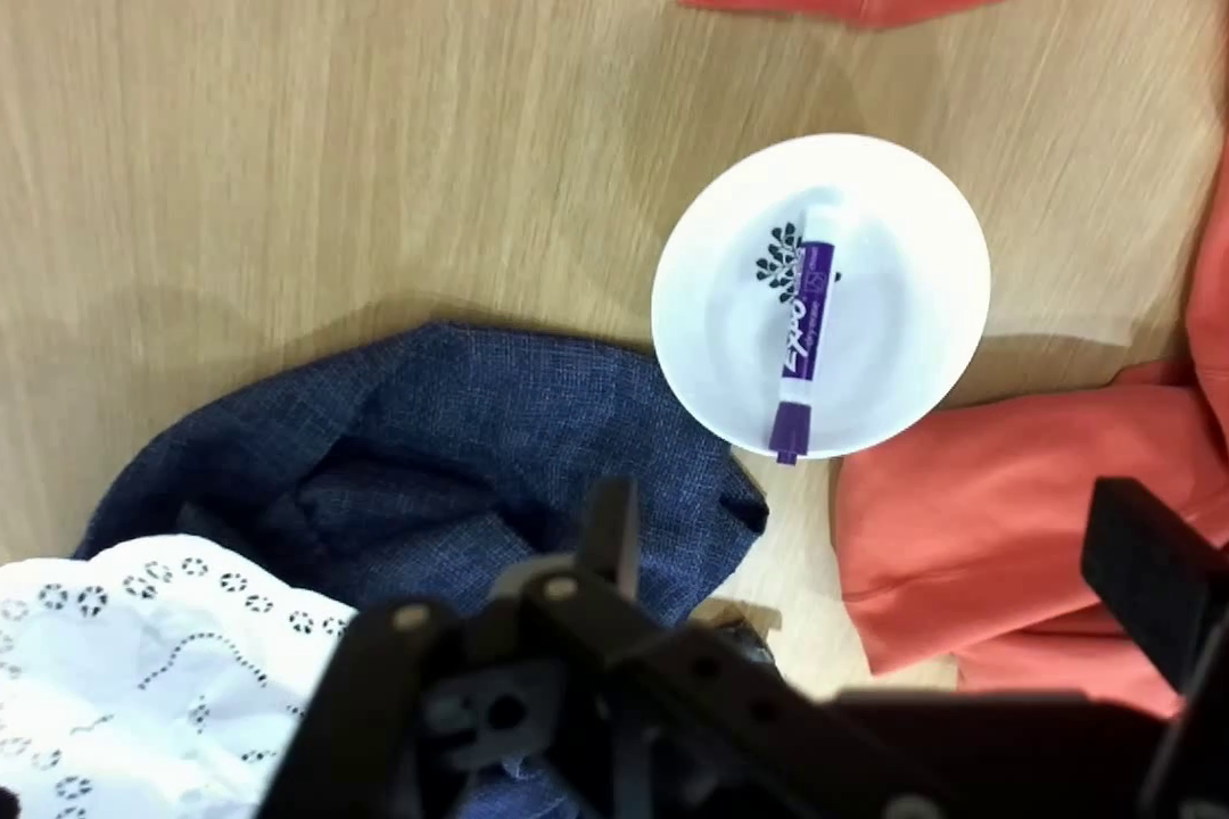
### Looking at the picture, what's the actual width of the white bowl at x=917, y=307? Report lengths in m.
0.145 m, roughly.

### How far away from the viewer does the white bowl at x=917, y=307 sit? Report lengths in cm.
39.3 cm.

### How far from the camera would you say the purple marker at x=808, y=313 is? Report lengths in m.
About 0.366 m from the camera.

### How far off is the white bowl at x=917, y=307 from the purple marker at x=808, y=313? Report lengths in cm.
My estimate is 6.1 cm.

